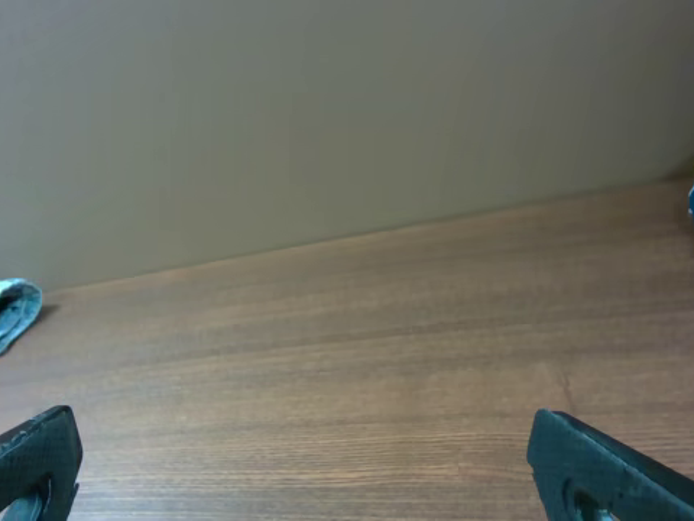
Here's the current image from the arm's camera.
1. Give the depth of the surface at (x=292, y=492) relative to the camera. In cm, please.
About 30.3 cm.
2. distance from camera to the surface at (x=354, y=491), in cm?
About 29.5 cm.
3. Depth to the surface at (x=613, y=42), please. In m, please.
About 0.481 m.
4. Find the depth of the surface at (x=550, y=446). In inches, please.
About 3.6 in.
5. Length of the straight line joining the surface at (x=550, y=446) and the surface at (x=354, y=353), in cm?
About 32.8 cm.
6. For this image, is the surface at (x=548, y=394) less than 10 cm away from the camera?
No.
